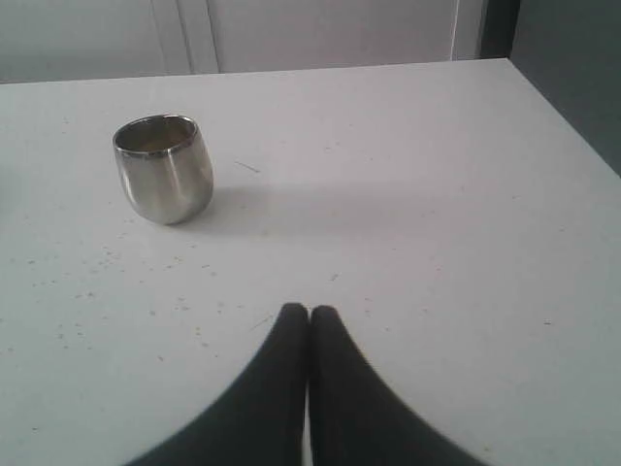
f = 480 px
**For alignment with the small steel cup near [162, 159], is a left correction of the hand required? Answer yes or no.**
yes

**Does the TCP fall short of the small steel cup near [162, 159] after 0.45 meters along its heading? Answer yes or no.**
no

